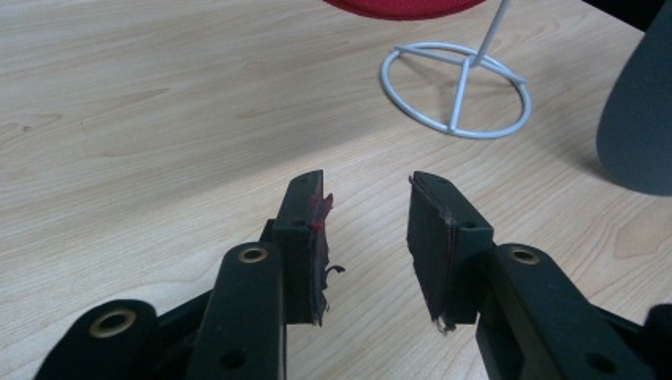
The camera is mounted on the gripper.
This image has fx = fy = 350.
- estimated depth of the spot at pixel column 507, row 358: 67 mm
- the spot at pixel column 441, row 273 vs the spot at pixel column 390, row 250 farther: the spot at pixel column 390, row 250
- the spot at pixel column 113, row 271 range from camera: 176 mm
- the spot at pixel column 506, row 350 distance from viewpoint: 68 mm
